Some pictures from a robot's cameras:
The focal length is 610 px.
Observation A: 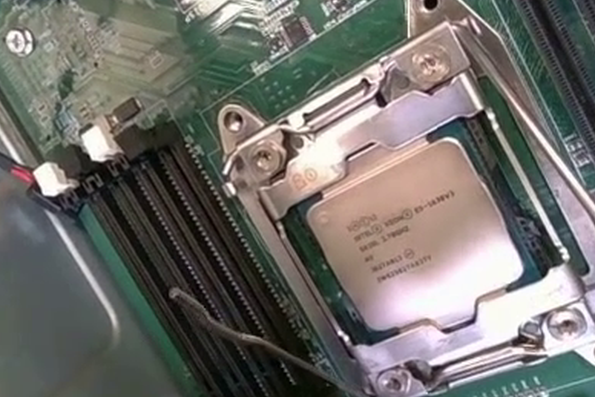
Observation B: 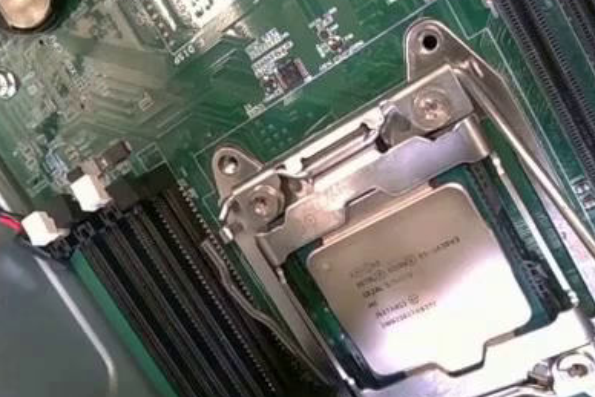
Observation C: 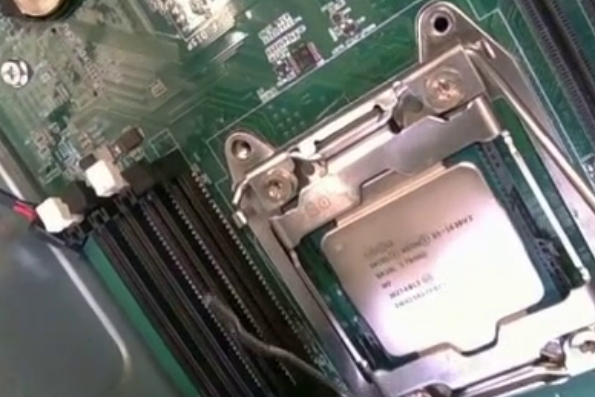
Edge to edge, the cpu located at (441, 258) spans 4.3 cm.
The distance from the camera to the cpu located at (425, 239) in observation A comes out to 14.7 cm.
